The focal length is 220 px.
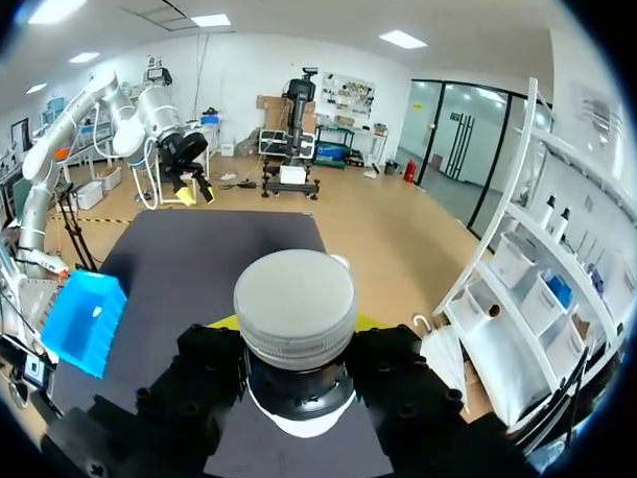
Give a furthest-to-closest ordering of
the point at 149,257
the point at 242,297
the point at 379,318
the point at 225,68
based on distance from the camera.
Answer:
the point at 225,68 > the point at 379,318 > the point at 149,257 > the point at 242,297

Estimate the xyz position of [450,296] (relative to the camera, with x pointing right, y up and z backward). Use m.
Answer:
(0.942, -0.418, -1.334)

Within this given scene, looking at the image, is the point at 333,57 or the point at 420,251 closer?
the point at 420,251

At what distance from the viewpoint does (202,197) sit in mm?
2276

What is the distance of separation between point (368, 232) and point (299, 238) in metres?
1.716

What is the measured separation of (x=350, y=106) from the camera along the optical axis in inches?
150.06

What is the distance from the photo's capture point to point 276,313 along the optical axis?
65 millimetres

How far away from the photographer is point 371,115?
3.983m

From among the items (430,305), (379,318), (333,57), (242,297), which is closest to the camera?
(242,297)

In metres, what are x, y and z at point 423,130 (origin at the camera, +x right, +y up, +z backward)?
(2.120, 2.129, -3.671)

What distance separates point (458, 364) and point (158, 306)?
59.61 inches

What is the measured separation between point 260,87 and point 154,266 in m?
3.983

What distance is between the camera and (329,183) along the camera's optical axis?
3.208m

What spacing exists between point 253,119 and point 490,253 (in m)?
4.494

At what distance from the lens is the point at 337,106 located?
376.9 centimetres

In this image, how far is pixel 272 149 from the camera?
129.50 inches

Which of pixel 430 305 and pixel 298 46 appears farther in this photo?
pixel 298 46

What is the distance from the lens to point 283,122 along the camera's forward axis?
11.007 ft

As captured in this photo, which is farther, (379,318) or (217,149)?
(217,149)

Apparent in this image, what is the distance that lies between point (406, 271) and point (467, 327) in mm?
828

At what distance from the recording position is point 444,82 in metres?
2.837

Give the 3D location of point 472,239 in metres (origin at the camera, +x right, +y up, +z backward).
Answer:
(2.255, -0.028, -2.663)

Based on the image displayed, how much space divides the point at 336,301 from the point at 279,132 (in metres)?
3.645
